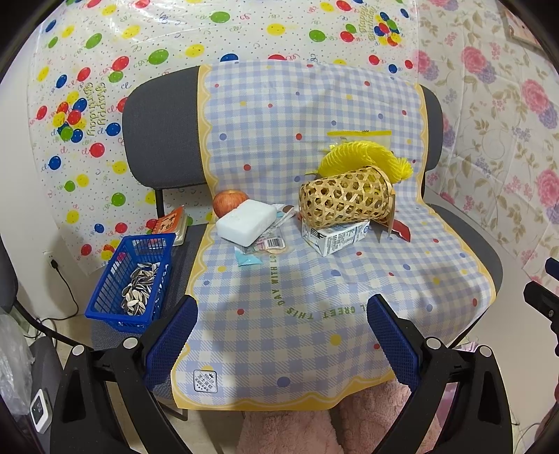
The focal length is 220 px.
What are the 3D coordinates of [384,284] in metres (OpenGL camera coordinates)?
(0.151, -0.069, -0.287)

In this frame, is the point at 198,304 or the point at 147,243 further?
the point at 147,243

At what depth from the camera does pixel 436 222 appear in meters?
0.438

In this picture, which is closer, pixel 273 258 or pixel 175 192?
pixel 273 258

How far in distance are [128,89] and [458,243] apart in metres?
0.868

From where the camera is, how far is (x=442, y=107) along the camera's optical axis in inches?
20.33

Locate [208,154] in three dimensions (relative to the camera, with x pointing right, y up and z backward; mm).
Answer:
(-152, 173, -409)

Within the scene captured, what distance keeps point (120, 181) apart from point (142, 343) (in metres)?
0.602

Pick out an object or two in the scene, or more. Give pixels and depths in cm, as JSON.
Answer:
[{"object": "tipped wicker basket", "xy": [346, 203], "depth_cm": 28.7}, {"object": "milk carton", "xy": [337, 238], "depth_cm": 32.2}, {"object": "checked cloth", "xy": [314, 297], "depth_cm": 27.9}, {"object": "grey chair", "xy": [157, 140], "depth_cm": 37.2}]

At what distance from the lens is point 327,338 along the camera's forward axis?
9.12 inches

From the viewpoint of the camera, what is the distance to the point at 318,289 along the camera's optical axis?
28.8 cm

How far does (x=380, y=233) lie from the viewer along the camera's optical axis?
1.315ft

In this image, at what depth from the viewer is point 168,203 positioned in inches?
22.30

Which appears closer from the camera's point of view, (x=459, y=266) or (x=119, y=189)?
(x=459, y=266)

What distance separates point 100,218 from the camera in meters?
0.495

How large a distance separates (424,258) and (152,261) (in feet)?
1.628

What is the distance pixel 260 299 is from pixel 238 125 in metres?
0.334

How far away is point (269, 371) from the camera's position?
20.9cm
